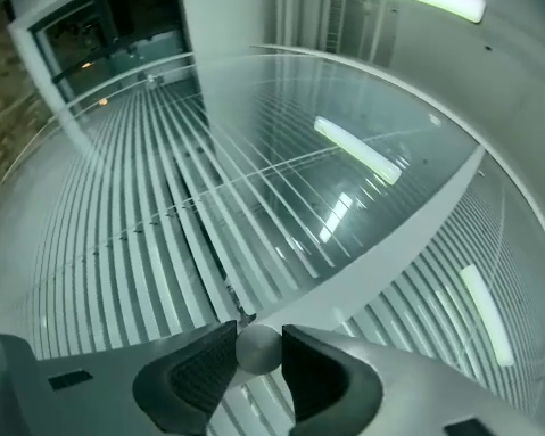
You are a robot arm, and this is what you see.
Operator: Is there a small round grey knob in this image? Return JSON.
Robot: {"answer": true}
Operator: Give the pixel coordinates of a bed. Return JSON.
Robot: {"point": null}
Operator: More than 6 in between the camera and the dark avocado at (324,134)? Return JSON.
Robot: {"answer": null}
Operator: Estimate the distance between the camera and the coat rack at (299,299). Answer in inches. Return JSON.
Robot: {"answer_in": null}
